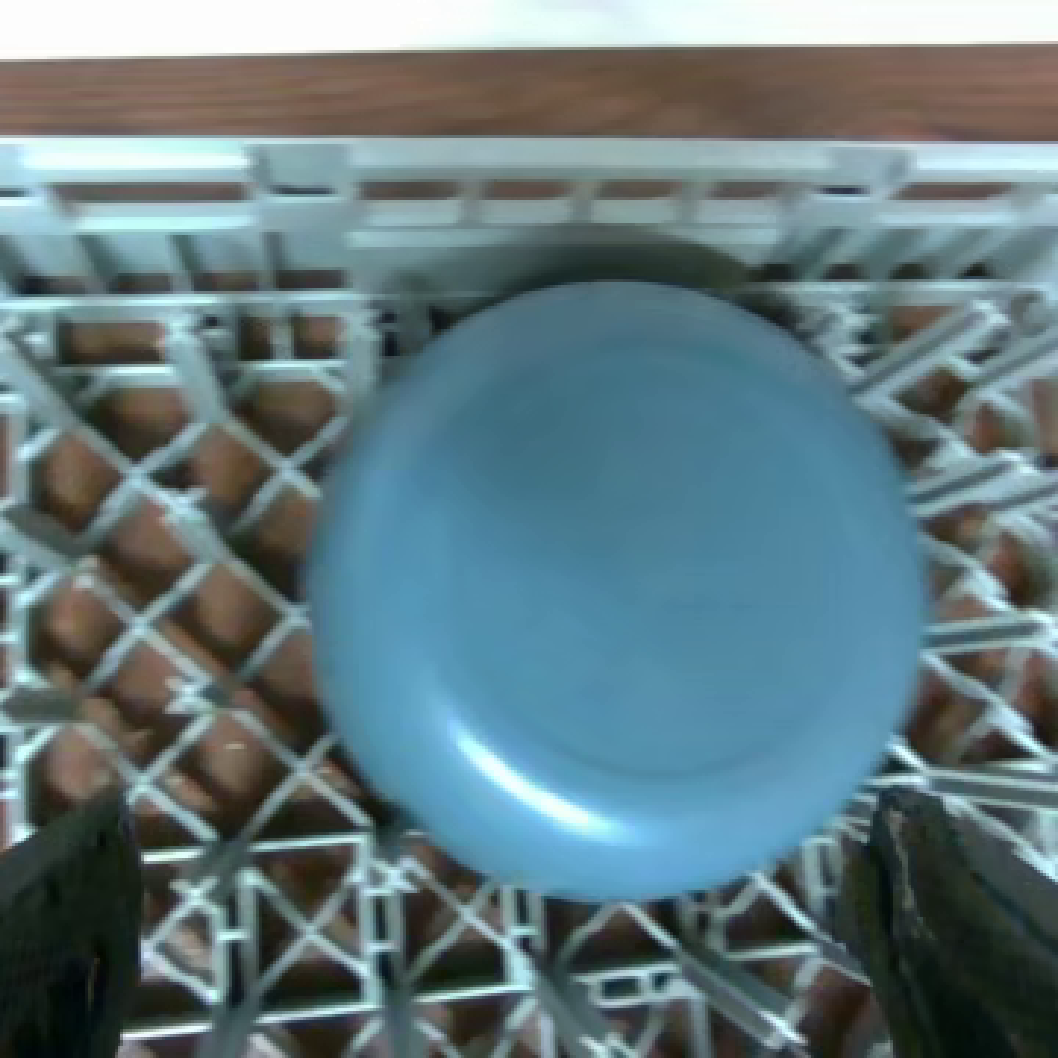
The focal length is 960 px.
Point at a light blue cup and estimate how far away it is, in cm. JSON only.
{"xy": [621, 583], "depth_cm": 26.2}
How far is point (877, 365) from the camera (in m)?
0.372
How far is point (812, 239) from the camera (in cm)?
35.8
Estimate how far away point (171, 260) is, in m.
0.340
